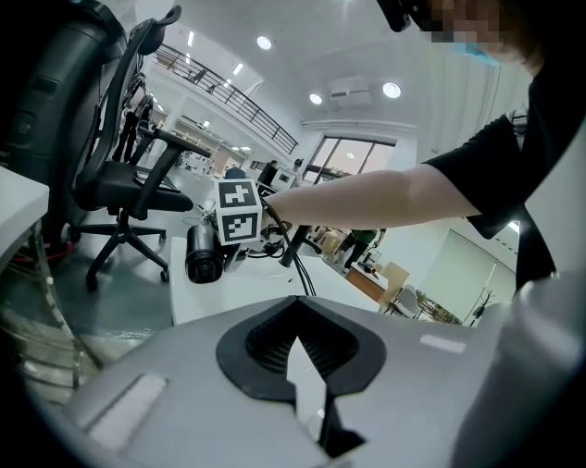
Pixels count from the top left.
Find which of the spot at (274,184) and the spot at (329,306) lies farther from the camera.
the spot at (274,184)
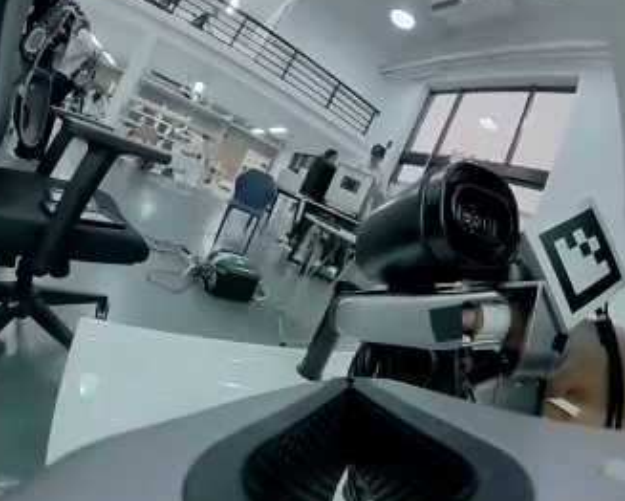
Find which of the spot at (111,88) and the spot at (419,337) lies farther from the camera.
the spot at (111,88)
